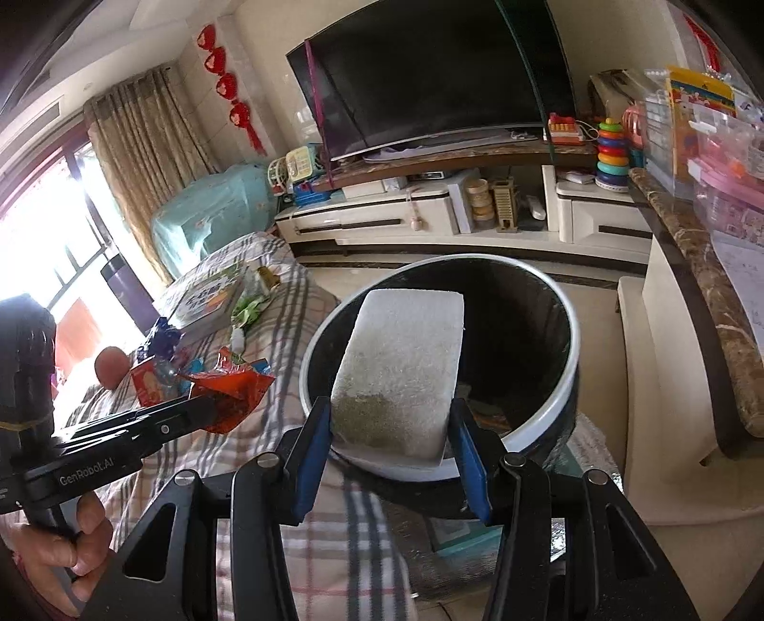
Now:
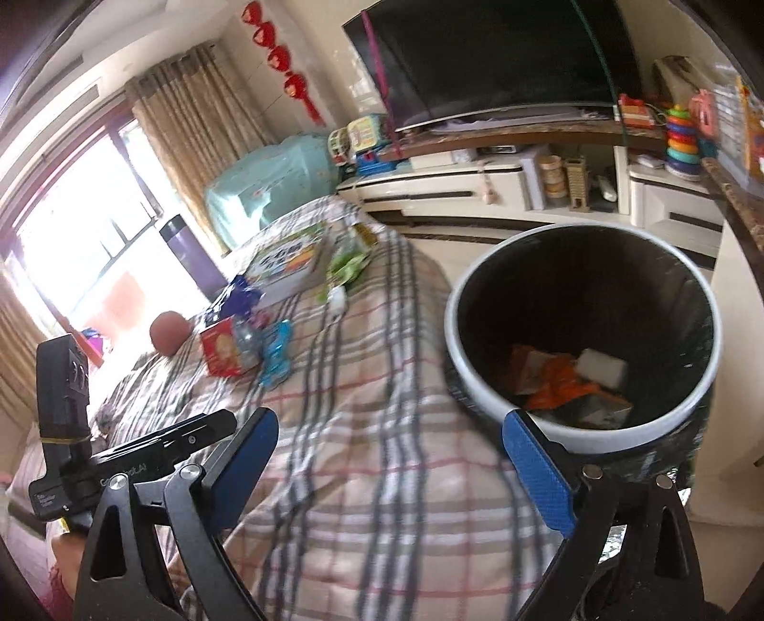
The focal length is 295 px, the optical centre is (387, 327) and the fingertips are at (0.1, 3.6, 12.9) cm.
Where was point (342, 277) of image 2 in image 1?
[241, 319]
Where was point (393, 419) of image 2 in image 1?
[262, 444]
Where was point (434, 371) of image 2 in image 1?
[296, 404]
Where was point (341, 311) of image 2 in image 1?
[239, 350]
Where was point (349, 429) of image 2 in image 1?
[234, 452]
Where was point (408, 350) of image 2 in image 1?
[278, 386]
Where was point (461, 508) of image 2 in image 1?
[305, 519]
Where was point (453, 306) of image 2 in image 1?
[311, 347]
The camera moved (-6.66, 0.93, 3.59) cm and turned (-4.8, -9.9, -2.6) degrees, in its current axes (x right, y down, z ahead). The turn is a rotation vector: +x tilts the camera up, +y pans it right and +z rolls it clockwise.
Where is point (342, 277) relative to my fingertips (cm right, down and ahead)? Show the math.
Same point in image 1: (241, 319)
Lens distortion: too large to triangulate
Estimated depth ≈ 30.8 cm
Right of the camera ≈ -4.8 cm
Down from the camera ≈ -5.4 cm
Offset = (right, down, depth) - fingertips = (-4.8, -5.4, 30.8) - (0.1, 3.6, 12.9) = (-4.9, -9.0, 17.9) cm
Between the fingers? no
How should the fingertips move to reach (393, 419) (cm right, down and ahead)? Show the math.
Same point in image 1: (262, 444)
Lens distortion: too large to triangulate
Estimated depth ≈ 18.5 cm
Right of the camera ≈ 0.3 cm
Down from the camera ≈ 6.0 cm
Offset = (right, down, depth) - fingertips = (0.3, 6.0, 18.5) - (0.1, 3.6, 12.9) = (0.2, 2.4, 5.6) cm
Between the fingers? no
